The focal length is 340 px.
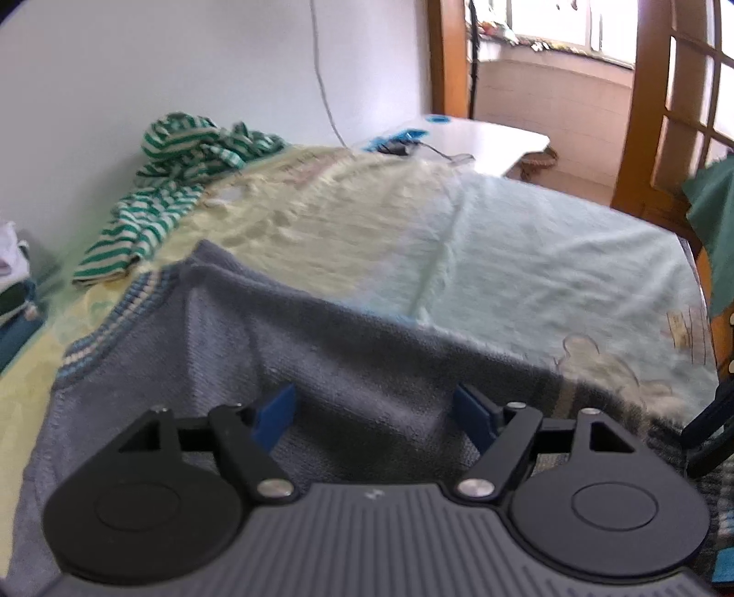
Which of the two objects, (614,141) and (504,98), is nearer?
(614,141)

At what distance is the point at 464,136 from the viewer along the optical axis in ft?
3.133

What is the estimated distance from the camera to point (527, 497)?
0.179 ft

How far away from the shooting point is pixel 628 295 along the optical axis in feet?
0.737

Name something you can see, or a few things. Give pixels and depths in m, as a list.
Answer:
- green-and-white striped garment (174, 184): 0.424 m
- white table (481, 137): 0.941 m
- grey-blue knitted sweater (368, 357): 0.183 m

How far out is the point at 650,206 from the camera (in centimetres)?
109.7

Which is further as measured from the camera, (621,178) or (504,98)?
(504,98)

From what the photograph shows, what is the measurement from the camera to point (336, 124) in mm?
872

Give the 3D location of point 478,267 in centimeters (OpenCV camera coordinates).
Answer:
(8.0, -2.9, 26.3)

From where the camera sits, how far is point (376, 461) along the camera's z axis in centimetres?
14.3

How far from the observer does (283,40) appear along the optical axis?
0.607 m

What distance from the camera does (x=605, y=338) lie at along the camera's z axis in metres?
0.198

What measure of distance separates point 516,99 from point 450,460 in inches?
104.06

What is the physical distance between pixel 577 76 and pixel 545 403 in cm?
255.7

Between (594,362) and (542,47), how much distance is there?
256.2 cm

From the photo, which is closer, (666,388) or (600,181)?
(666,388)

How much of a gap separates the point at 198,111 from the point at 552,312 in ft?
2.264

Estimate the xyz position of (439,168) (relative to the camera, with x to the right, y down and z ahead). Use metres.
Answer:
(0.080, -0.178, 0.418)
